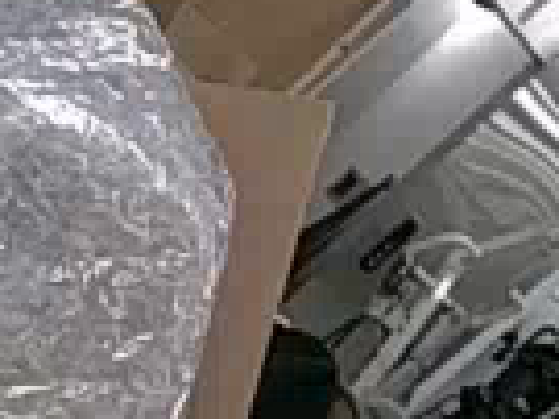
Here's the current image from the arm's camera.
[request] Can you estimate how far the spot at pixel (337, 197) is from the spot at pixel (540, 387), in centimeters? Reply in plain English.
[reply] Straight-line distance, the spot at pixel (540, 387) to the spot at pixel (337, 197): 263.8 centimeters.
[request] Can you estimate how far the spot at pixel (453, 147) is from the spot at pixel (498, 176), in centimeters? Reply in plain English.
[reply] Straight-line distance, the spot at pixel (498, 176) to the spot at pixel (453, 147): 51.7 centimeters.
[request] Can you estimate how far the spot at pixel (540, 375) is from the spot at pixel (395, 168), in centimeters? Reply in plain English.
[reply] Straight-line distance, the spot at pixel (395, 168) to the spot at pixel (540, 375): 260.3 centimeters.
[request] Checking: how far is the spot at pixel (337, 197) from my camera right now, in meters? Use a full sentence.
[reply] In camera coordinates, the spot at pixel (337, 197) has a depth of 5.479 meters.
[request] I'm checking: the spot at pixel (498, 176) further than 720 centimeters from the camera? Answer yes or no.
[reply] No.
